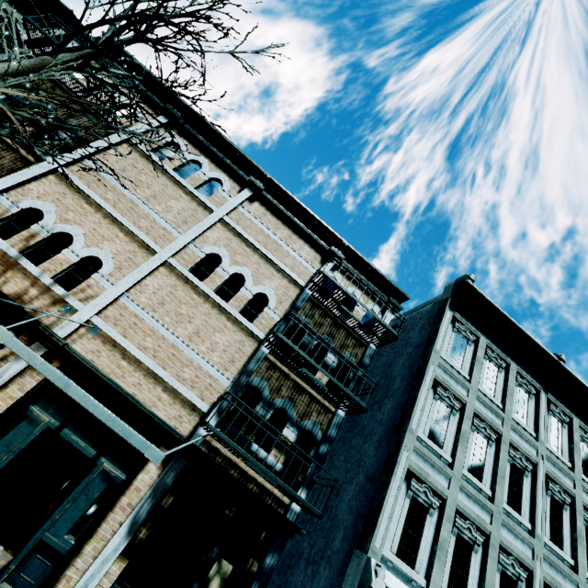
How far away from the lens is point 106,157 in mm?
9281

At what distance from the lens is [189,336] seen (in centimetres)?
805

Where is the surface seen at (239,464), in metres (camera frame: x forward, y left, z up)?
(7.27, 1.35, -4.21)

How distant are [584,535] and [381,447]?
759 cm

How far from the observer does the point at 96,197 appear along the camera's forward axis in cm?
853

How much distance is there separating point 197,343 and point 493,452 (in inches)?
393

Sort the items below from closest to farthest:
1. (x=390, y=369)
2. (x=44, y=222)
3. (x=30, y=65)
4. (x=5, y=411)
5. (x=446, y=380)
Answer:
(x=30, y=65), (x=5, y=411), (x=44, y=222), (x=446, y=380), (x=390, y=369)

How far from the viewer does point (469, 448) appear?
9141 millimetres

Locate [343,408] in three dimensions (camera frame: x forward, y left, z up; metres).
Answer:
(8.58, -1.43, -3.34)

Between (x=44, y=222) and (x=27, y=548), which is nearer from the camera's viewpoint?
(x=27, y=548)

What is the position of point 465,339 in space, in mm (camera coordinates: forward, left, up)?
(11211, -6534, -1734)

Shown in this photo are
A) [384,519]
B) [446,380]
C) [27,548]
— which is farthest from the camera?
[446,380]

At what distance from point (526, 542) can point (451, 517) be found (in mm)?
2860

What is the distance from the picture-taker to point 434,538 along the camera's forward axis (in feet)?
24.6

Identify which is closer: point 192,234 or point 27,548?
point 27,548

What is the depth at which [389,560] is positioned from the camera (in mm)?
6855

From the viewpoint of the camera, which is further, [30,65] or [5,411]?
[5,411]

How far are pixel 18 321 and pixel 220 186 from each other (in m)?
7.17

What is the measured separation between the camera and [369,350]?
10.1m

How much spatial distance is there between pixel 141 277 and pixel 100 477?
472cm

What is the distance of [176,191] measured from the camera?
9828 mm

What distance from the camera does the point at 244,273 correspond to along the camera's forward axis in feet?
31.3

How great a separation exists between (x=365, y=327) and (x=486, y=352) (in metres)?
5.31
